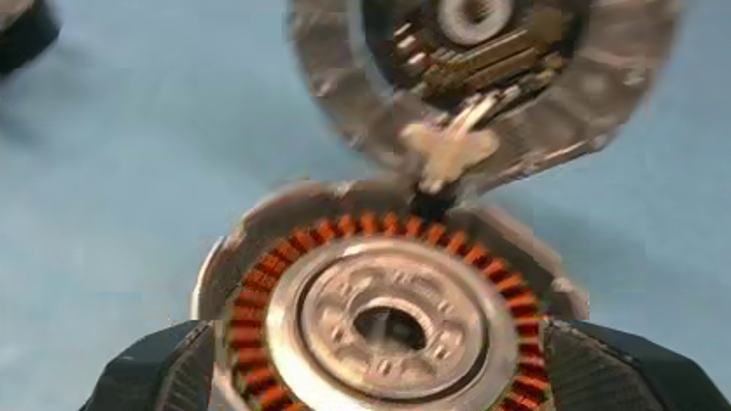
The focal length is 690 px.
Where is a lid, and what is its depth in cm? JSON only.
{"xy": [485, 11], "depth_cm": 16.3}
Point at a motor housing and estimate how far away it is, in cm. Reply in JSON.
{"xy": [383, 352], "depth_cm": 15.4}
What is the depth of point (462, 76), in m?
0.169
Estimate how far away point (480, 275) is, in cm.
16.9
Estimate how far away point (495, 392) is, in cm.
14.8
